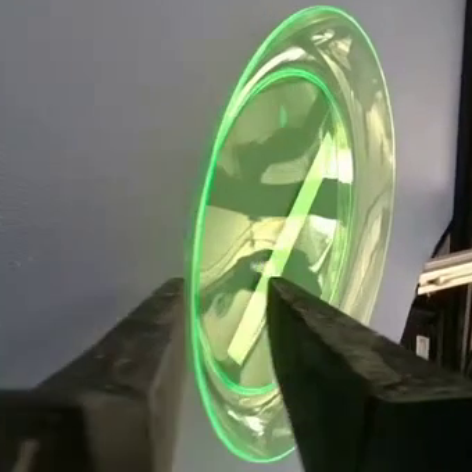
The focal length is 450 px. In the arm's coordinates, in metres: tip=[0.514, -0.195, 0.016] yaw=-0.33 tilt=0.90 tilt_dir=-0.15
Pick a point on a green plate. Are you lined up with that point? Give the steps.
Green plate: pixel (296, 201)
Spot straight below the gripper: (184, 292)
Offset right in the image ≈ 0.061 m
Offset up in the image ≈ 0.017 m
Image right, in the arm's axes = (cos(yaw), sin(yaw)) = (cos(-0.33), sin(-0.33)) = (0.946, -0.324)
Image up, in the arm's axes = (-sin(yaw), cos(yaw)) = (0.324, 0.946)
Move = offset right × image right + offset up × image up = 0.061 × (0.946, -0.324) + 0.017 × (0.324, 0.946) = (0.063, -0.004) m
Target = tip + move = (0.514, -0.195) + (0.063, -0.004) = (0.577, -0.199) m
Length of the move = √(0.063² + (-0.004)²) = 0.063 m
Lined up (within 0.02 m)? 0.063 ≥ 0.02, so no
